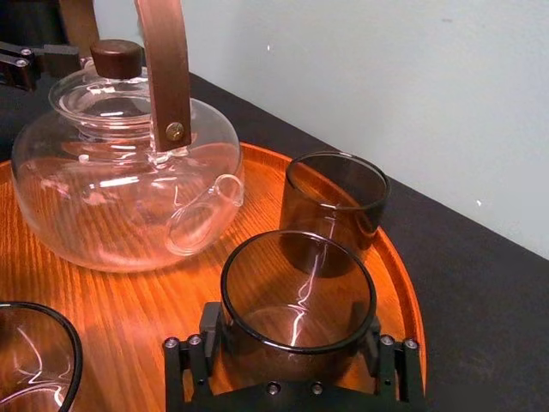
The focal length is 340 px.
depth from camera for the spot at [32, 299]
0.194 metres.
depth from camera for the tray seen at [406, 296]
0.207 metres.
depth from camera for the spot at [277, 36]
0.417 metres.
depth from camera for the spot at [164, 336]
0.184 metres.
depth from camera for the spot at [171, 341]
0.150 metres.
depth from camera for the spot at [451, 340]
0.204 metres.
